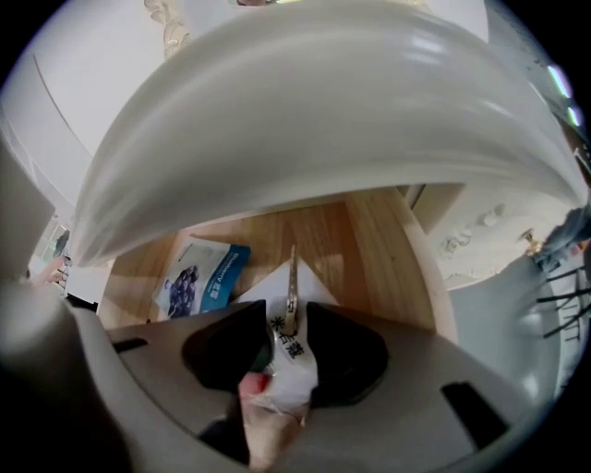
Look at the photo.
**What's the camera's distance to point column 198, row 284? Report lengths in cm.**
about 13.9 centimetres

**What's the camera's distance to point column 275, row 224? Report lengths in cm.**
about 16.1 centimetres

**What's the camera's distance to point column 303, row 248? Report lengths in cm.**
about 13.8 centimetres

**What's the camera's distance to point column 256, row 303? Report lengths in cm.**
about 9.2 centimetres

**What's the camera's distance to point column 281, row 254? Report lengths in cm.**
about 14.0 centimetres

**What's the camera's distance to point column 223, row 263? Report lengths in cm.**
about 14.6 centimetres

